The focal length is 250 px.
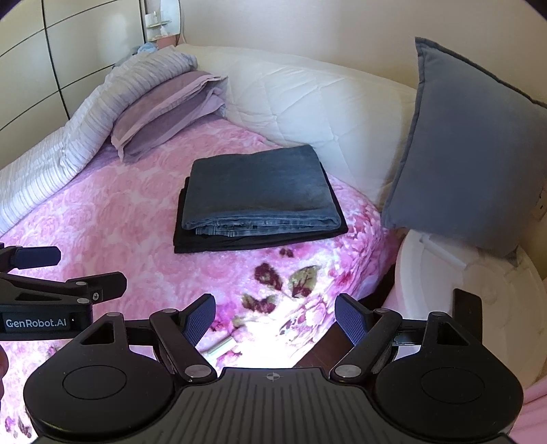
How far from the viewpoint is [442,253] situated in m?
0.486

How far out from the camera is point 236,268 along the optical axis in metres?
0.498

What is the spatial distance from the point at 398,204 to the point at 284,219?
278 mm

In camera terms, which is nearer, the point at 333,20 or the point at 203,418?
the point at 203,418

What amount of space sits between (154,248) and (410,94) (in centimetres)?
70.9

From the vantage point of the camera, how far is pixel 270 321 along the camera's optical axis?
439 millimetres

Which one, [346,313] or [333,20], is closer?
[346,313]

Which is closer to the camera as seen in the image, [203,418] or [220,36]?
[203,418]

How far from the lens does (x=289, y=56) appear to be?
713 mm

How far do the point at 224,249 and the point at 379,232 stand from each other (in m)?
0.378

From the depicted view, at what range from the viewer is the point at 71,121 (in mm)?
852

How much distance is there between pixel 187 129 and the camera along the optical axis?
2.956 ft

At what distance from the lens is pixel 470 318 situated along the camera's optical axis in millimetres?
369

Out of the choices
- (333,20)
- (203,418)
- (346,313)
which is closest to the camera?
(203,418)

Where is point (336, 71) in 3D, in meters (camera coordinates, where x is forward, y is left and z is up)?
(0.595, -0.189, 0.451)

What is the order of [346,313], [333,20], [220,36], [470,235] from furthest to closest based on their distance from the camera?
[220,36] → [333,20] → [470,235] → [346,313]

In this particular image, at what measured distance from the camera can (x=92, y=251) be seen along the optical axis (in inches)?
20.64

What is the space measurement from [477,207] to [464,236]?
0.082m

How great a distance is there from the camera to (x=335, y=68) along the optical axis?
23.96 inches

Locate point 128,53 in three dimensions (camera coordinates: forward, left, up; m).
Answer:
(1.267, 1.032, 1.283)

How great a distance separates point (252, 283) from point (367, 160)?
1.349ft

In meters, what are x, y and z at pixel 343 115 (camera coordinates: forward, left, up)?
(0.590, -0.193, 0.298)

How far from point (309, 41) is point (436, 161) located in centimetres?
64.8
